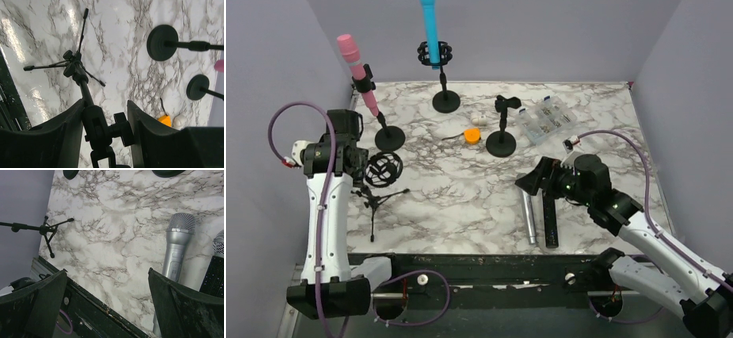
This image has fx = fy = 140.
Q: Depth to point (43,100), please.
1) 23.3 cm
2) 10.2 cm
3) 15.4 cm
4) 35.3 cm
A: 4) 35.3 cm
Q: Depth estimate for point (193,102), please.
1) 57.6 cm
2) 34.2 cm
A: 1) 57.6 cm
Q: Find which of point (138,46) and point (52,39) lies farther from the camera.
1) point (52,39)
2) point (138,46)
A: 2) point (138,46)
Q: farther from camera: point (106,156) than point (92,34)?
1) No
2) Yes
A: 1) No
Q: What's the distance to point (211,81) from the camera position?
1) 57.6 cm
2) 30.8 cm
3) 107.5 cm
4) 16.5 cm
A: 1) 57.6 cm
